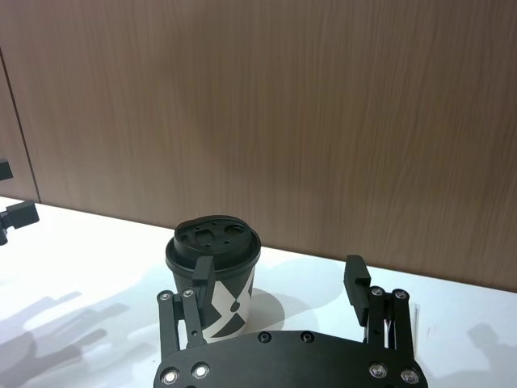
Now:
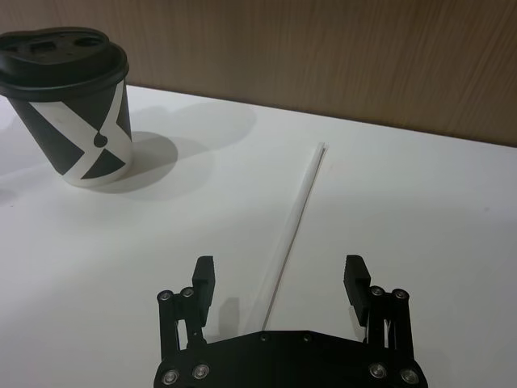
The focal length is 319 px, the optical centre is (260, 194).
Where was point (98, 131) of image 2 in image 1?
[235, 299]
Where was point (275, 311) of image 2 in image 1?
out of view
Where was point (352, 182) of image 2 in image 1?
[453, 346]
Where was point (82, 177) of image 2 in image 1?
[212, 336]
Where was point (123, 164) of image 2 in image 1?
[244, 323]
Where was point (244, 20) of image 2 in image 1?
[334, 196]
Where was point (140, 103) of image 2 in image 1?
hidden
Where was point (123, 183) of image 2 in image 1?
hidden
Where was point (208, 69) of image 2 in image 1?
[300, 230]
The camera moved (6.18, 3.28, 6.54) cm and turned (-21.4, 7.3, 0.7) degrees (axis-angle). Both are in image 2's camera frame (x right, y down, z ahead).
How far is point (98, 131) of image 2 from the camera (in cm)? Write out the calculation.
In image 1: (235, 299)
Lens distortion: small
Without the rotation = (235, 299) rotated by (21.4, -7.3, -0.7) degrees = (196, 177)
Disparity in x = 196 - 98 = 98 px
Pixels from centre = 196 - 260 = -64 px
Depth = (focal length · move right - pixels from centre · move ahead) / disparity = (319 · 6.18 - (-64) · 6.54) / 98 = (1971.42 - (-418.56)) / 98 = 2389.98 / 98 = 24.4 cm
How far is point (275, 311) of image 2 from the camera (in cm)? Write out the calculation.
In image 1: out of view, so can't triangulate
Depth by eye ≈ 20.4 cm
